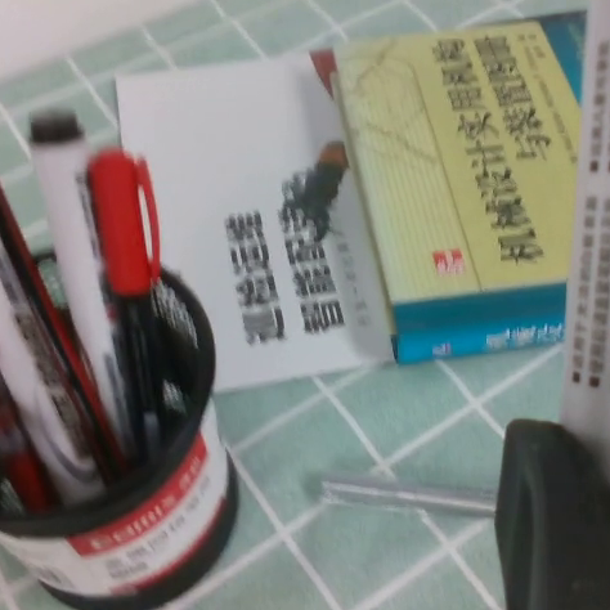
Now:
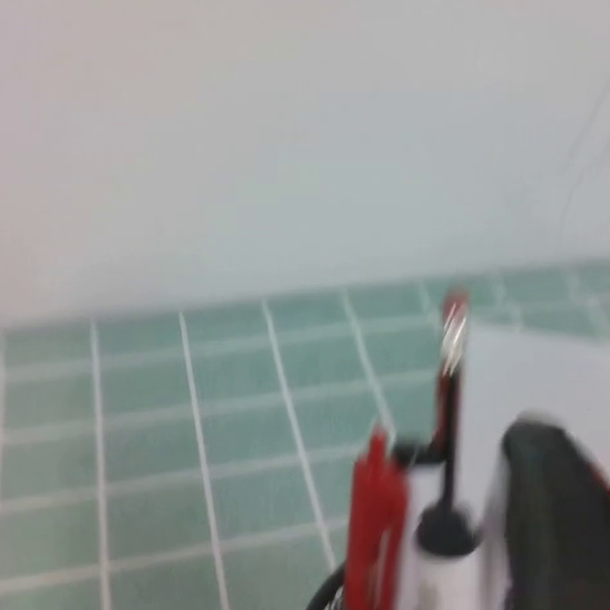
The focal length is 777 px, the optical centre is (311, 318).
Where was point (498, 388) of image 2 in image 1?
[192, 111]
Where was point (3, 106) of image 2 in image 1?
out of view
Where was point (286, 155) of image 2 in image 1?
out of view
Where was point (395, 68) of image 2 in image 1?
out of view
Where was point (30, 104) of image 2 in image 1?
out of view
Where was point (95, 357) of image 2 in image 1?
out of view
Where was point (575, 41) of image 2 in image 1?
out of view
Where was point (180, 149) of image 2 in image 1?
out of view
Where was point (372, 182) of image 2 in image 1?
out of view
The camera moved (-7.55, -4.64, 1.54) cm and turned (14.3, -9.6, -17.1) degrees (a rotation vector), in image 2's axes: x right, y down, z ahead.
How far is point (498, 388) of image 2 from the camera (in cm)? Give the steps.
Match in image 1: (192, 111)
Lens distortion: small
With the camera's turn undone = (192, 111) rotated by (-14.3, 9.6, 17.1) degrees = (359, 302)
Disparity in x = 359 − 498 = -139 px
Pixels from centre = 359 − 311 = 48 px
Depth = (focal length × move right − pixels from centre × move ahead) / disparity = (777 × (-7.55) − 48 × 1.54) / (-139) = (-5866.35 − 73.92) / (-139) = -5940.27 / (-139) = 42.7 cm
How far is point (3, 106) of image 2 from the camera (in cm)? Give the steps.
Match in image 1: out of view, so can't triangulate
Depth by eye ≈ 35.9 cm
